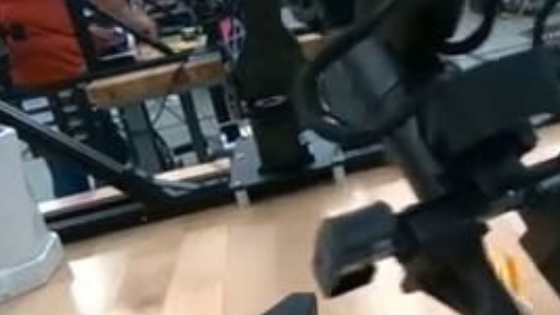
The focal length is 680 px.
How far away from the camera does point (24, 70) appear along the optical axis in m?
2.30

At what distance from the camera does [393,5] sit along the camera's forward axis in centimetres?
31.5

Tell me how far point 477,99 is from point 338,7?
0.11 metres

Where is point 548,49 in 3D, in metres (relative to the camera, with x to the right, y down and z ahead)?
(0.124, -0.050, 0.302)

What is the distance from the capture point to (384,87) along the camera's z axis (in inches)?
14.30

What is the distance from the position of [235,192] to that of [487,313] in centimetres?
48.9

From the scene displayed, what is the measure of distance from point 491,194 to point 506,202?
0.043 ft

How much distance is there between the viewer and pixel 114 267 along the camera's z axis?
0.68m

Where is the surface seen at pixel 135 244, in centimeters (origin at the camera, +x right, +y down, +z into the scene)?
(-14.4, 9.1, 72.6)

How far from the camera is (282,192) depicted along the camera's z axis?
772mm

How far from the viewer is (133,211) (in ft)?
2.58

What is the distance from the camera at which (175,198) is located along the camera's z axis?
2.573 ft

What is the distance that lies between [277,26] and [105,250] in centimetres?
29.0

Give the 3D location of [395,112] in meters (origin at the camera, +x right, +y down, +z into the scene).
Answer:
(0.061, -0.023, 0.353)

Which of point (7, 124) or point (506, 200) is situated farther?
point (7, 124)

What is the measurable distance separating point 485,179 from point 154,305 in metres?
0.34

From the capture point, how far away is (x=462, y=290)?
32.0 cm

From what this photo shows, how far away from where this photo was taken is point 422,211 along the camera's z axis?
0.32 m

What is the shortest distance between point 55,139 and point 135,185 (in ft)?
0.31
